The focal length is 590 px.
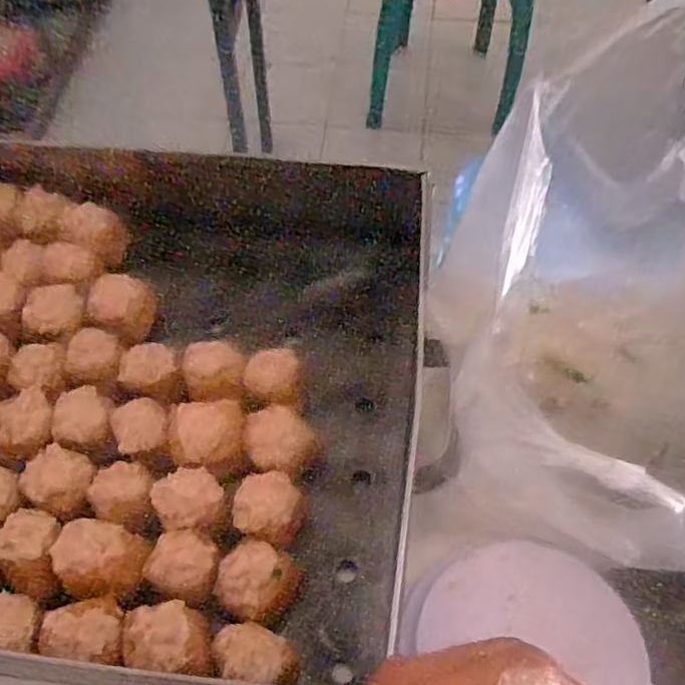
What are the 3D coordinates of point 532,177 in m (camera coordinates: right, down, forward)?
(0.092, -0.075, 0.327)

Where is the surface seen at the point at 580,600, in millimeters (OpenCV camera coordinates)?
(149, 162, 354)

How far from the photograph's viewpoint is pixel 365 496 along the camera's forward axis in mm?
419

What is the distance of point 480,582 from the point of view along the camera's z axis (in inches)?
14.06

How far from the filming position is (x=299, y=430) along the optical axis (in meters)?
0.40

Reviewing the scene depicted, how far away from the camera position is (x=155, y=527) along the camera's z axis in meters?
0.36

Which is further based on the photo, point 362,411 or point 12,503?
point 362,411

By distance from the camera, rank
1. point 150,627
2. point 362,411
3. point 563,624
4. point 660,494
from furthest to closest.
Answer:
point 362,411 → point 563,624 → point 150,627 → point 660,494

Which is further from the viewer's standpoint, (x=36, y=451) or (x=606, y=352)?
(x=606, y=352)

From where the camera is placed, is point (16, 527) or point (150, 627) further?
point (16, 527)

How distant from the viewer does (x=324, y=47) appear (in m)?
2.10

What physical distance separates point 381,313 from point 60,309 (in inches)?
10.05

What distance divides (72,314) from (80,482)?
0.15m

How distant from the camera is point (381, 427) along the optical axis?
1.482ft

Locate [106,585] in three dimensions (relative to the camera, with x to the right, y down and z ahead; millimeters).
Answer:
(-143, 147, 330)

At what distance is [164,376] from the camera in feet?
1.45

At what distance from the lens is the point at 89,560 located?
339 mm

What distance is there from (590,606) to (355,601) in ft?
0.48

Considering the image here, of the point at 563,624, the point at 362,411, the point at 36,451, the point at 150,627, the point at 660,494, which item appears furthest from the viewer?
the point at 362,411

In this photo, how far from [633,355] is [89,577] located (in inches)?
16.06

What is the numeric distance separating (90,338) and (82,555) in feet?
0.58

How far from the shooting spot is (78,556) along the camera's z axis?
13.43 inches

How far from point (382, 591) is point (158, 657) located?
0.15 metres
